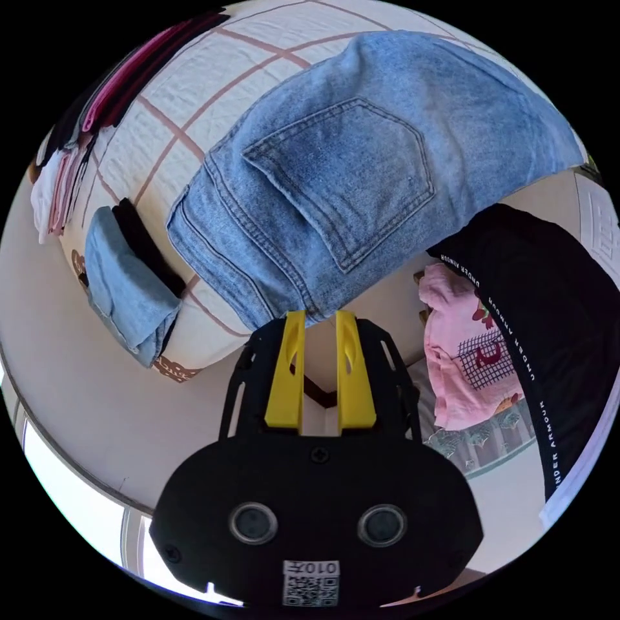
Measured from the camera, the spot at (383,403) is 6.7 cm away.
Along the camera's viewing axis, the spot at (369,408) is 6.6 cm out.
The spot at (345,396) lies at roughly 7.1 cm from the camera.
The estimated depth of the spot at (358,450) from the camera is 4.7 cm.
